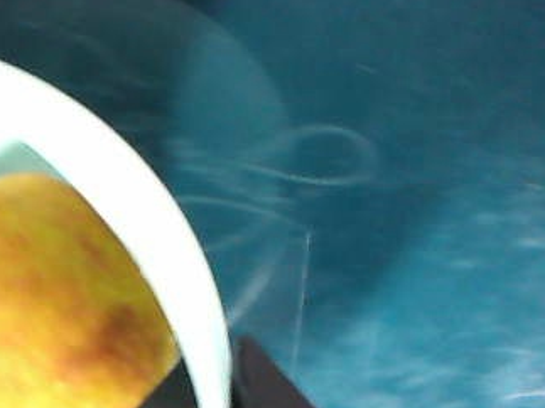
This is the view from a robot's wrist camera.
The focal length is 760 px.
Find which of the point at (361,216) and the point at (46,395) lies farther from the camera. Answer in JSON. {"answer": "point at (361,216)"}
If I'm looking through this camera, how far away is the point at (162,102) (inches)? Answer in JSON. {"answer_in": 6.2}
Estimate how far from the lens the point at (368,44) is. Report lengths in inches. Answer in JSON. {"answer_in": 6.0}
How much distance separates the camera from the point at (363,127) (inches)? Answer in JSON. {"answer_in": 6.2}
Which sits further from the lens, the point at (291,391) or the point at (235,319)? Answer in JSON. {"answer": "point at (235,319)"}
